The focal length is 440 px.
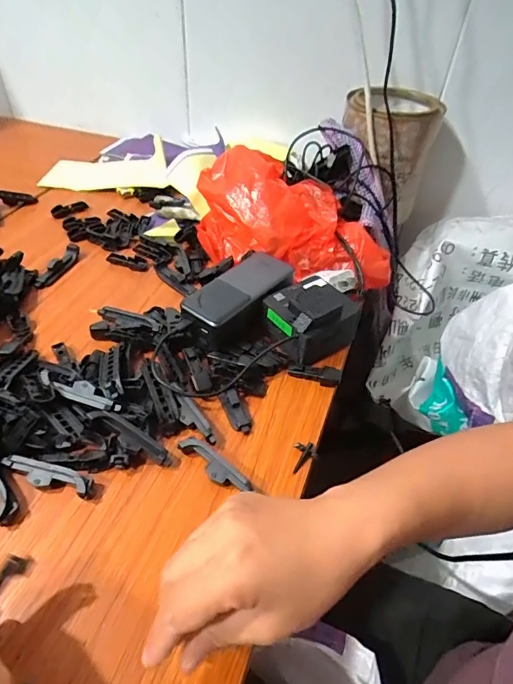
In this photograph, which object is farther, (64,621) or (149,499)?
(149,499)

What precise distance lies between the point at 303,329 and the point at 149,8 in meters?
0.588

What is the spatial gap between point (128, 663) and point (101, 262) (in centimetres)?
43.1

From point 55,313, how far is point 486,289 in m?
0.603

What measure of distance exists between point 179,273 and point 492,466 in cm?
37.8

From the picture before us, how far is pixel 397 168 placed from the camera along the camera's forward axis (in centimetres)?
58.5

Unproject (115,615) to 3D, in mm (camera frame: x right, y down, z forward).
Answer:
(-90, 174, 279)

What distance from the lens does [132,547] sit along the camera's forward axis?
12.15 inches

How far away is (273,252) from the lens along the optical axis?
19.89 inches

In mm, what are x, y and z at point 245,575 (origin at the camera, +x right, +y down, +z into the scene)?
(-5, 110, 207)

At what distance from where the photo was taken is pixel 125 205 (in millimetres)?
655

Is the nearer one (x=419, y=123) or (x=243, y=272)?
(x=243, y=272)

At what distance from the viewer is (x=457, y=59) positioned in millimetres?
646

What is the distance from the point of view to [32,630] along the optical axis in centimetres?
27.0

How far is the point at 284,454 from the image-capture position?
36.9 cm

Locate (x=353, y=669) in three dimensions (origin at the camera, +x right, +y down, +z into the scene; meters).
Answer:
(0.084, 0.286, 0.382)

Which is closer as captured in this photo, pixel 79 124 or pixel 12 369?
pixel 12 369

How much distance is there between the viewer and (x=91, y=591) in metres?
0.287

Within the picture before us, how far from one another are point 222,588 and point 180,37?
748mm

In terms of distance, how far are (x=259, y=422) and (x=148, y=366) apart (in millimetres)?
113

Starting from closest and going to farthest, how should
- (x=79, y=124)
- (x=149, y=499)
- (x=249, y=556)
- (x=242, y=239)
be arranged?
(x=249, y=556), (x=149, y=499), (x=242, y=239), (x=79, y=124)

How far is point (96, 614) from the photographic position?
0.914 feet

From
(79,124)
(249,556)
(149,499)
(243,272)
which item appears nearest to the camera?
(249,556)
